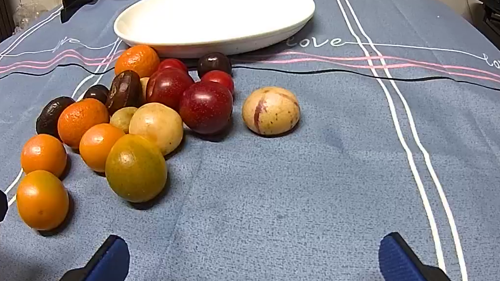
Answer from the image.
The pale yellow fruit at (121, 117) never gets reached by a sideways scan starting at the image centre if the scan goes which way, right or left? right
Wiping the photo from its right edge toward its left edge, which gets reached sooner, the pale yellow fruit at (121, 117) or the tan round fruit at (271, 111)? the tan round fruit
